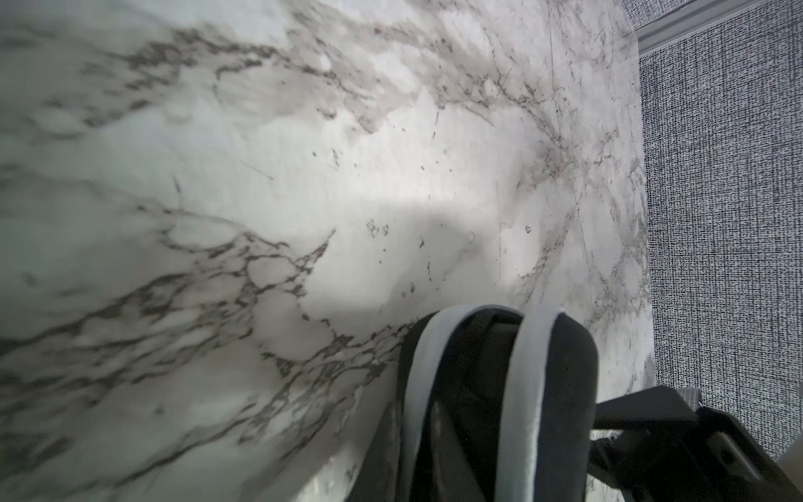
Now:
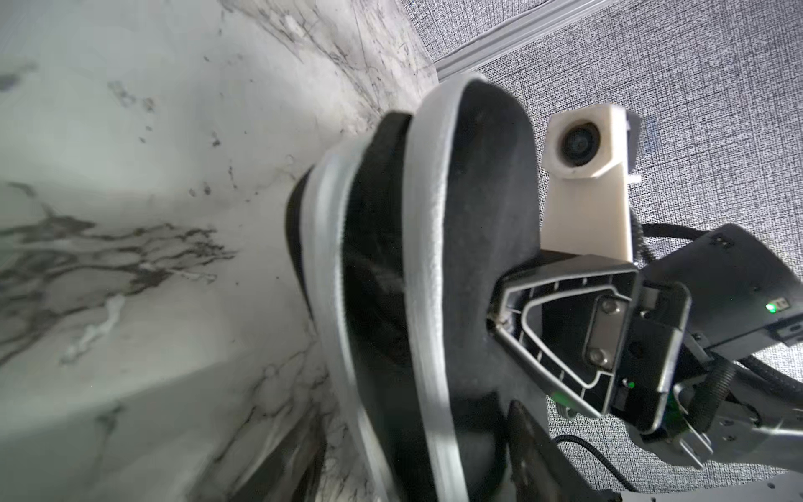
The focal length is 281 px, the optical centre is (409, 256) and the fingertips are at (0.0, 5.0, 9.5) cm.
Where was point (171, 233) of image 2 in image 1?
[389, 332]
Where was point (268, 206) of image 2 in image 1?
[450, 288]
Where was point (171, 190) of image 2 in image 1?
[392, 297]
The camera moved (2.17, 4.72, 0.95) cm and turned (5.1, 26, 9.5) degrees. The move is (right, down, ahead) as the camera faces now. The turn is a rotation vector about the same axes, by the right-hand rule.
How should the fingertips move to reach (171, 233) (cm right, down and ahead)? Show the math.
Same point in image 1: (389, 332)
Lens distortion: small
Without the rotation = (389, 332) rotated by (-5.1, -26, -9.5) degrees = (263, 388)
Shift in y = 388 - 233 = 155 px
Pixels from centre = 388 - 256 = 132 px
Depth = (focal length * move down - pixels from centre * move ahead) / shift = (281 * 4.72 - 132 * 0.95) / 155 = (1326.32 - 125.4) / 155 = 1200.92 / 155 = 7.7 cm
Right of the camera = (x - centre x) * depth / focal length = (171 - 409) * 7.7 / 281 = -6.5 cm
Down from the camera = (y - centre y) * depth / focal length = (233 - 256) * 7.7 / 281 = -0.6 cm
From the fingertips = (right, down, depth) - fingertips = (-6.5, -0.6, 7.7) - (0.0, 5.0, 9.5) = (-6.5, -5.6, -1.8) cm
Between the fingers? no
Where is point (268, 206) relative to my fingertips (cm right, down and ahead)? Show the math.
Same point in image 1: (450, 288)
Lens distortion: small
Without the rotation = (450, 288) rotated by (-5.1, -26, -9.5) degrees = (327, 319)
Shift in y = 319 - 206 = 113 px
Pixels from centre = 319 - 256 = 63 px
Depth = (focal length * move down - pixels from centre * move ahead) / shift = (281 * 4.72 - 63 * 0.95) / 113 = (1326.32 - 59.85) / 113 = 1266.47 / 113 = 11.2 cm
Right of the camera = (x - centre x) * depth / focal length = (268 - 409) * 11.2 / 281 = -5.6 cm
Down from the camera = (y - centre y) * depth / focal length = (206 - 256) * 11.2 / 281 = -2.0 cm
From the fingertips = (right, down, depth) - fingertips = (-5.6, -2.0, 11.2) - (0.0, 5.0, 9.5) = (-5.6, -7.0, 1.7) cm
Between the fingers? no
